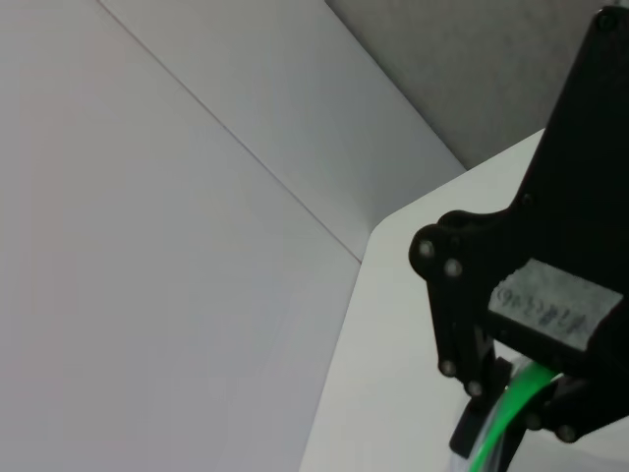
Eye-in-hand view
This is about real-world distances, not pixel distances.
The estimated distance from pixel (279,270) to pixel (194,223) is 9cm.
For pixel (383,340) versus pixel (456,347), the deeper object is pixel (383,340).
The 3D distance between pixel (479,324) and pixel (397,141) comes to 62cm.
Out of pixel (397,141) and pixel (279,270), the one further from the camera is pixel (397,141).
Looking through the camera, pixel (194,223) is about 49cm away.
The distance between the lens and pixel (479,324) is 12cm.
In this image, the depth of pixel (340,386) is roughly 51cm.
